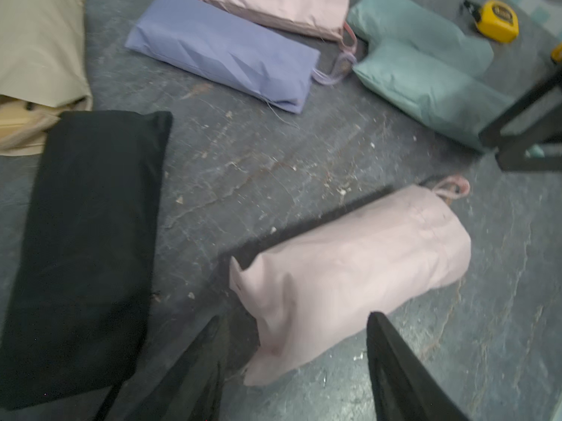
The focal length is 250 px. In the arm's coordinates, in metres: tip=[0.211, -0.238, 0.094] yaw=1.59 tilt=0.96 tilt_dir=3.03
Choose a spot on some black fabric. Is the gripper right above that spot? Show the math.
Black fabric: at (75, 326)
Going straight down, the gripper lands at: (279, 331)
Gap right in the image ~ -0.101 m
Gap up in the image ~ 0.002 m
Image right, in the arm's axes = (cos(yaw), sin(yaw)) = (cos(1.59), sin(1.59)) = (-0.019, 1.000)
Image up, in the arm's axes = (-sin(yaw), cos(yaw)) = (-1.000, -0.019)
Move = gap right * image right + gap up * image up = -0.101 * (-0.019, 1.000) + 0.002 * (-1.000, -0.019) = (0.000, -0.101) m
Target = tip + move = (0.211, -0.238) + (0.000, -0.101) = (0.211, -0.339) m
Length of the move = sqrt(0.000**2 + (-0.101)**2) = 0.101 m
Lined up (within 0.02 m)? 0.101 >= 0.02, so no
